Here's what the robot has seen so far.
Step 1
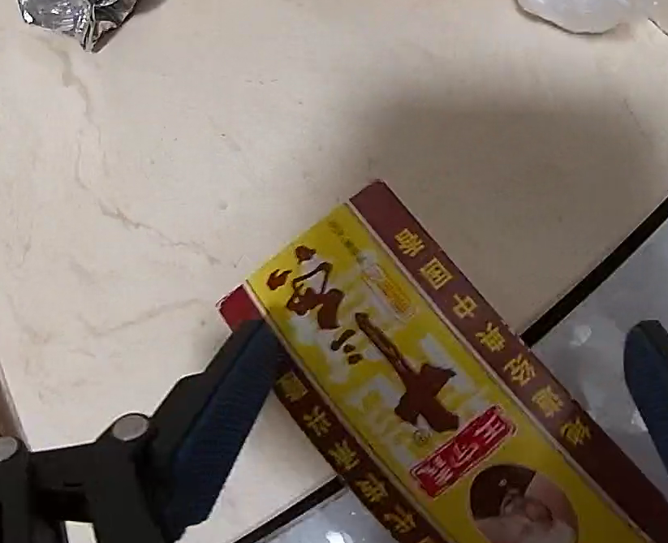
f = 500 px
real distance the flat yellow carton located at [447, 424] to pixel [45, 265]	15cm
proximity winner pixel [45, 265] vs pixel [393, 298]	pixel [393, 298]
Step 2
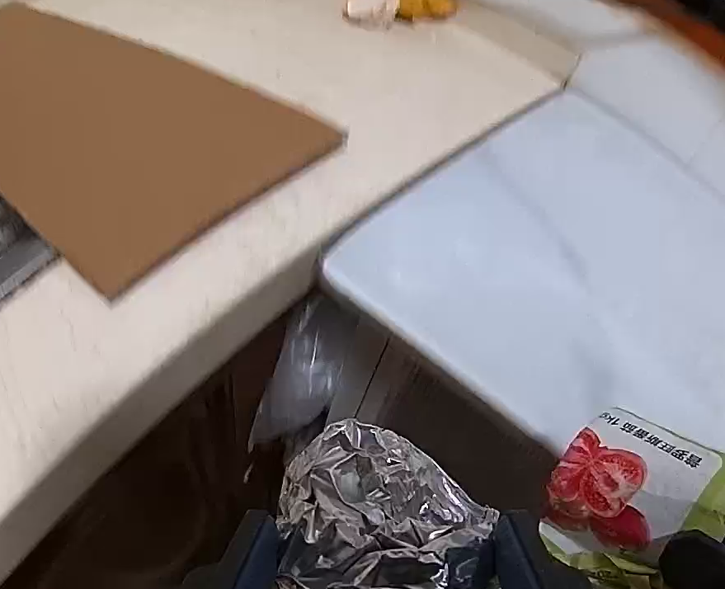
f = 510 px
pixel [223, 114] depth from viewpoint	26cm
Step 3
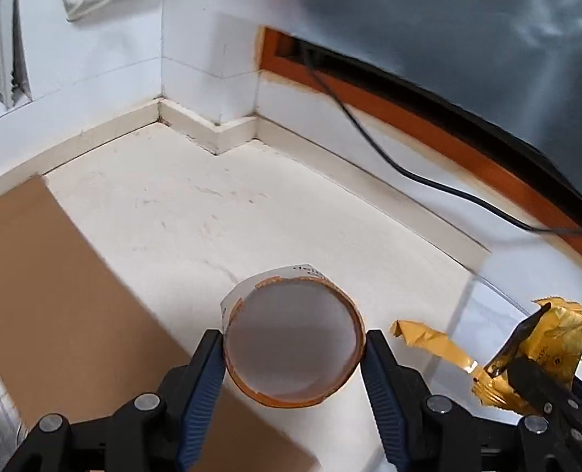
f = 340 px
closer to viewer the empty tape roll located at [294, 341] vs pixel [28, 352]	the empty tape roll located at [294, 341]
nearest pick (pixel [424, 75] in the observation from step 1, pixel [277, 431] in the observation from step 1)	pixel [277, 431] in the observation from step 1
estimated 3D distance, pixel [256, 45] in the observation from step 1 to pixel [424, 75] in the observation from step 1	7cm
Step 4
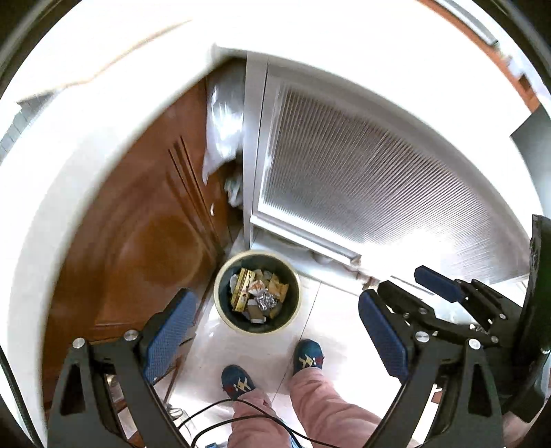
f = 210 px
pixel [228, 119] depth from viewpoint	20cm
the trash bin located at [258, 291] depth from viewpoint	65cm
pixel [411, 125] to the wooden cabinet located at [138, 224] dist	26cm
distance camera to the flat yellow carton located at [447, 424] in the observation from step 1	12cm
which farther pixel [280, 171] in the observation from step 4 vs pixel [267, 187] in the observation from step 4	pixel [267, 187] in the observation from step 4
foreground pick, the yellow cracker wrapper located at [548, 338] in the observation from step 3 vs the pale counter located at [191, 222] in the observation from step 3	the yellow cracker wrapper
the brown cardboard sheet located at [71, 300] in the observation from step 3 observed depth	27cm
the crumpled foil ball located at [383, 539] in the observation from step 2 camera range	9cm
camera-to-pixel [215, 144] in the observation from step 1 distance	17cm
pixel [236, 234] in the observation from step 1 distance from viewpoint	16cm
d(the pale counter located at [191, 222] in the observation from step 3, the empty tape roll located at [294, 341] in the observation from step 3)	30cm
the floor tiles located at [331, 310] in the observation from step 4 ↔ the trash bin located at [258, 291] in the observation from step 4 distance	32cm
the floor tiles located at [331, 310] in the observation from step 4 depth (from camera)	78cm
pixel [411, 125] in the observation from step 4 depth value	13cm
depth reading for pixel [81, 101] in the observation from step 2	26cm
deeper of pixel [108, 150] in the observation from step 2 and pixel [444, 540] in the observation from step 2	pixel [108, 150] in the observation from step 2
